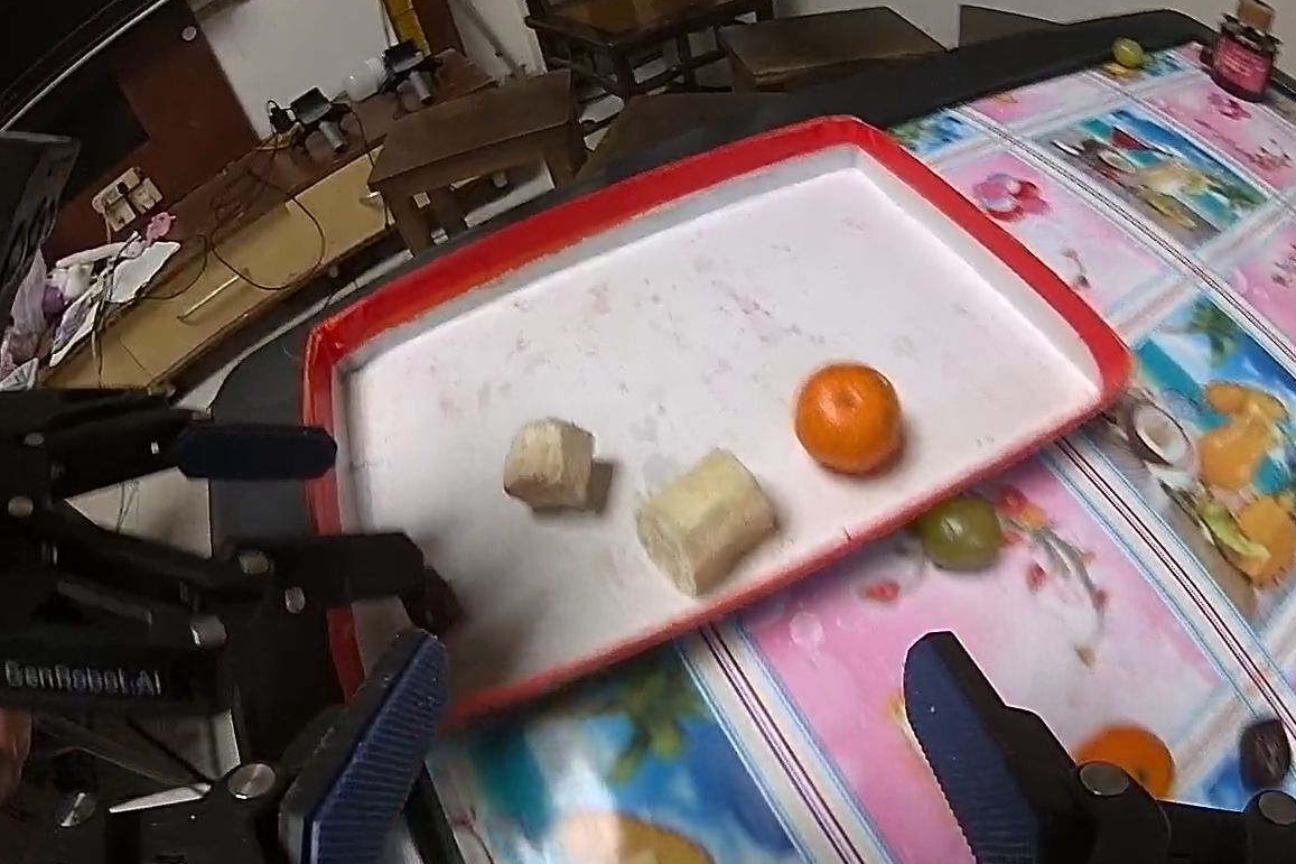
Roughly where is the pale sugarcane chunk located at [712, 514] relative to the camera, in centimetres? Use x forward, y left, z up for the axes and give x, y, z. [20.8, -1.2, -1.8]
